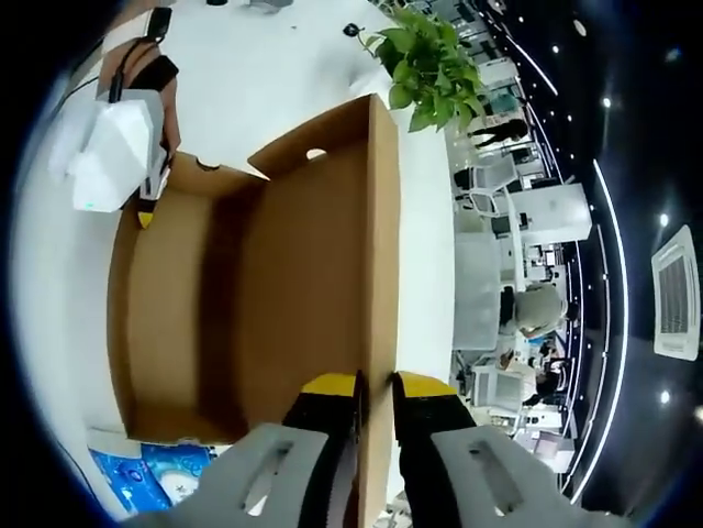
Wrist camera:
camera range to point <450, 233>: 0.82 m
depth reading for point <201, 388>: 0.20 m
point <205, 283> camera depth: 0.22 m
